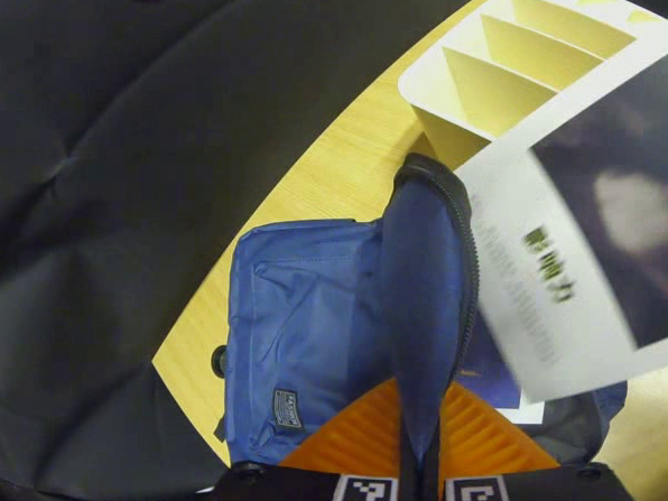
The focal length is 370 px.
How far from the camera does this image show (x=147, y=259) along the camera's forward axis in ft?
1.513

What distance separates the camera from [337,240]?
0.393m

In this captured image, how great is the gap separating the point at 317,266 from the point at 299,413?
17.8 centimetres

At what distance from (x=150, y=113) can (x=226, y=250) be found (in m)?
0.310

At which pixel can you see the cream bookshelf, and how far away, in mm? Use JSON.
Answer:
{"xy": [511, 59], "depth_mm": 339}

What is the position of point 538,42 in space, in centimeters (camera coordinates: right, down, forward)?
(21.2, -26.3, 28.3)

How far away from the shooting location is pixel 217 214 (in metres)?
0.526

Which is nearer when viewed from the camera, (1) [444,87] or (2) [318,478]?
(2) [318,478]

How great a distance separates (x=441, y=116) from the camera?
296 mm

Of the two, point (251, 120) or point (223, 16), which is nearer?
point (223, 16)

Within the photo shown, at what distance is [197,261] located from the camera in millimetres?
554

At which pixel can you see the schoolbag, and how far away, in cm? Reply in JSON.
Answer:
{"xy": [304, 328], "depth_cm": 37.2}

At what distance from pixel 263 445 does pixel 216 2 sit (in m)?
0.517

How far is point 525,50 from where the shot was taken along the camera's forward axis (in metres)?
0.311

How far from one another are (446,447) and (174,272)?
52.2 centimetres

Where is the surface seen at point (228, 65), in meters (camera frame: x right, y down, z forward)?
(-0.136, -0.238, 0.358)

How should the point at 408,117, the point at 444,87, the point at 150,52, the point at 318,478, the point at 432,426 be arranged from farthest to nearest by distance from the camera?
the point at 408,117 > the point at 444,87 > the point at 150,52 > the point at 432,426 > the point at 318,478

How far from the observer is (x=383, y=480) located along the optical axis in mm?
69

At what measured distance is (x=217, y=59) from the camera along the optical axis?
34.2cm

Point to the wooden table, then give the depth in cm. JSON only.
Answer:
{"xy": [321, 184], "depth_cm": 56.1}
